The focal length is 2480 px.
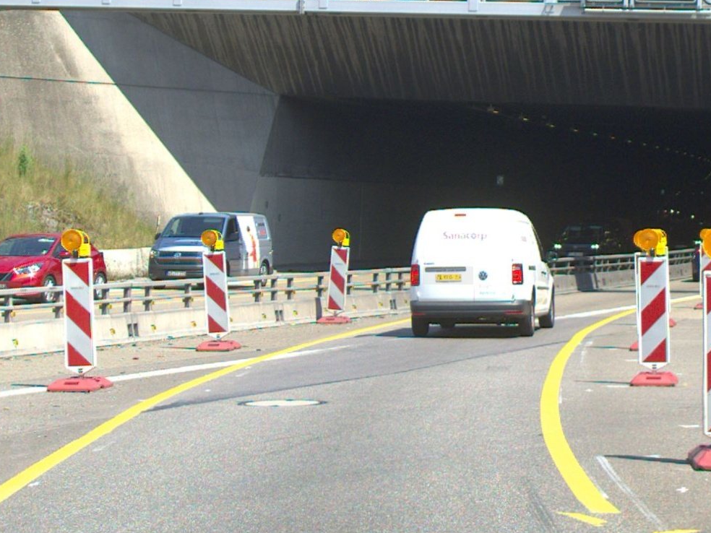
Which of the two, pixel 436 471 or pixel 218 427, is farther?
pixel 218 427

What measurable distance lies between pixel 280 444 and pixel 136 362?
35.2ft

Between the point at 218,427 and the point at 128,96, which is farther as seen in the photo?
the point at 128,96

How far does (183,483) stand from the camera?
14.7 meters

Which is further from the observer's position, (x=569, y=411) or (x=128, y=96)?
(x=128, y=96)

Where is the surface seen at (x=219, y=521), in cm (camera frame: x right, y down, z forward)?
(-71, 132, 1290)

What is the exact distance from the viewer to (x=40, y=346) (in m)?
30.2

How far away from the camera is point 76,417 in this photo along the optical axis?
2002cm

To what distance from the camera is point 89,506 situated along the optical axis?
536 inches

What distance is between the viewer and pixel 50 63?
77.6 meters

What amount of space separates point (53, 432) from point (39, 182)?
53.7 meters

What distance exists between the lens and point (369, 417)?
20.2m

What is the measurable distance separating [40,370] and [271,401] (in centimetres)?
512

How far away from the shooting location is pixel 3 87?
251 feet

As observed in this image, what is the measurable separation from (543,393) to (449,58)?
57589 millimetres

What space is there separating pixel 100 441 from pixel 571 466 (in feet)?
12.0

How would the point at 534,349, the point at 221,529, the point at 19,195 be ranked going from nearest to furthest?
the point at 221,529
the point at 534,349
the point at 19,195

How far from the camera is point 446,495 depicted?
46.8ft

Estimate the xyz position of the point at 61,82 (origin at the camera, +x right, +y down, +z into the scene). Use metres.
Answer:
(-9.26, -5.74, 77.53)

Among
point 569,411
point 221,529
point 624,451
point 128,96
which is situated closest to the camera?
point 221,529

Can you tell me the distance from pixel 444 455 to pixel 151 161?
2461 inches

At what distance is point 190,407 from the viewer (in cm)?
2114

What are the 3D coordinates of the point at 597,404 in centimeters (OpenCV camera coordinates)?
(214, 121, 2198)
